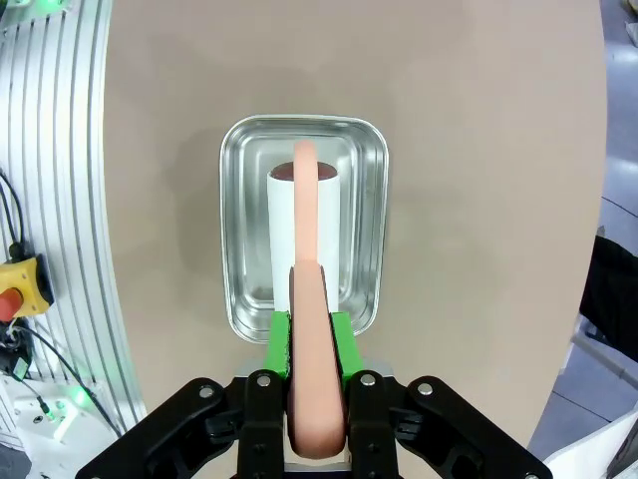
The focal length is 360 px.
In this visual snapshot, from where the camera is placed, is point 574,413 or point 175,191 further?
point 574,413

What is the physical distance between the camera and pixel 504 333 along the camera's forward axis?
16.22 inches

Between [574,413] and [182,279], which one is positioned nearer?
[182,279]

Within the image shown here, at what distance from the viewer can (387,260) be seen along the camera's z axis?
1.171 feet

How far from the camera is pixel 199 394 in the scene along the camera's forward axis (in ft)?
0.312

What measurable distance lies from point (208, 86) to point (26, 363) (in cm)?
53.6

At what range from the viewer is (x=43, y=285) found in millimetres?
421

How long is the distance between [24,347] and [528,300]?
0.765 metres

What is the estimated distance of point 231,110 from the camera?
11.59 inches

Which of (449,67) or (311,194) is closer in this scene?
(311,194)

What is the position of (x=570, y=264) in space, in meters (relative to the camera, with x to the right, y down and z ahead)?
(0.336, 0.026, 0.404)

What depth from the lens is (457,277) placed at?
376mm

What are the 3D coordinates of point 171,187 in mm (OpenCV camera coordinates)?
(-133, -53, 304)

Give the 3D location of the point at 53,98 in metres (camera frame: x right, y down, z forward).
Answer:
(-0.368, -0.204, 0.372)

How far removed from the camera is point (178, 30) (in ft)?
0.871

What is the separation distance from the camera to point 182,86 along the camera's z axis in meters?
0.281

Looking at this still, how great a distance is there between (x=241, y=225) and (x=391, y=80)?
0.192 meters

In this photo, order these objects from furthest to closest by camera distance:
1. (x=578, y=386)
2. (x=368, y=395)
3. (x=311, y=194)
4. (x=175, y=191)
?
(x=578, y=386) → (x=175, y=191) → (x=311, y=194) → (x=368, y=395)

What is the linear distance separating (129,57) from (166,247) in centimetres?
18.3

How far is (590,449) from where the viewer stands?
0.597m

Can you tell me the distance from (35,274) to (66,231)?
0.080 m

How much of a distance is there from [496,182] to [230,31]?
0.305 meters

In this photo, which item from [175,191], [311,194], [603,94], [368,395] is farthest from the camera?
[603,94]
